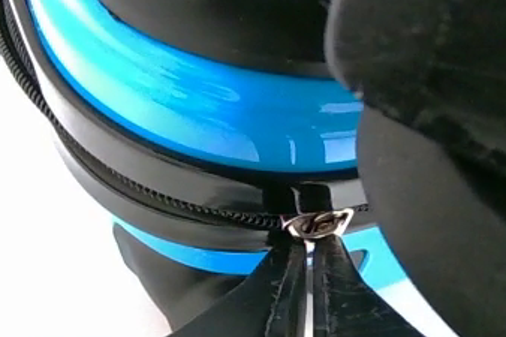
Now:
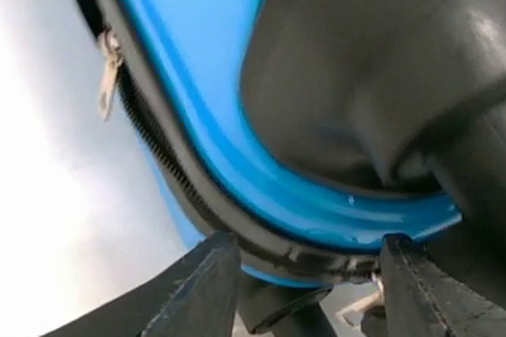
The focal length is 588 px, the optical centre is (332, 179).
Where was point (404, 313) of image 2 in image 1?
on the gripper
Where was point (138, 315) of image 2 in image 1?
on the gripper
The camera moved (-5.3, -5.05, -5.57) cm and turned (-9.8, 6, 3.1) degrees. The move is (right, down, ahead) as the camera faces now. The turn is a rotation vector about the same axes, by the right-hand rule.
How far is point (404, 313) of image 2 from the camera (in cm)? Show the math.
Same point in image 1: it moves with the camera, so can't triangulate
Depth ≈ 10.8 cm
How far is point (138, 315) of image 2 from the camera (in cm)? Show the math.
Same point in image 1: it moves with the camera, so can't triangulate
Depth ≈ 9.0 cm
